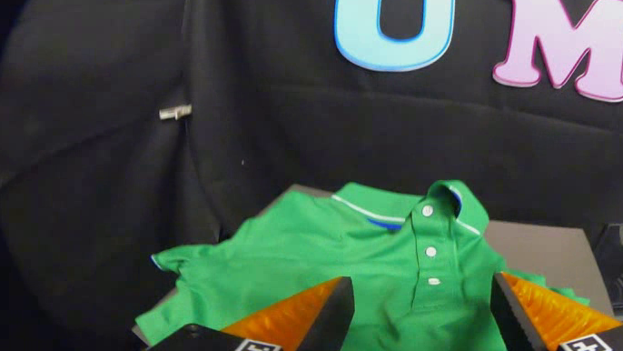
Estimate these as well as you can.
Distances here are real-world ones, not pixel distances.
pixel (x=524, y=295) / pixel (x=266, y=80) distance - 31.5 inches
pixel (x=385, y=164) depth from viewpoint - 30.0 inches
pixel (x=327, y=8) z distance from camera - 24.3 inches
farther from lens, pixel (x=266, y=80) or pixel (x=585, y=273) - pixel (x=266, y=80)
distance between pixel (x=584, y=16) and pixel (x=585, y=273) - 25.9 inches
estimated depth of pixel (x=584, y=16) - 14.1 inches
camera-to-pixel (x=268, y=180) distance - 37.7 inches
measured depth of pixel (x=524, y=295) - 3.9 inches
